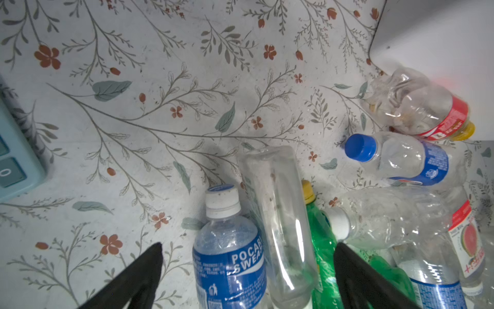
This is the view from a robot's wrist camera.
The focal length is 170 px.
To bring the blue label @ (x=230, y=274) to the green bottle @ (x=326, y=240), should the robot move it toward the left or the right side of the image?
right

Pretend the robot grabs the blue-capped bottle @ (x=229, y=246) and brings it to the green bottle @ (x=326, y=240). Does the gripper carry it left or right in the frame?
right

which way vertically in the image should the gripper go to back away from the blue label, down or up?
up

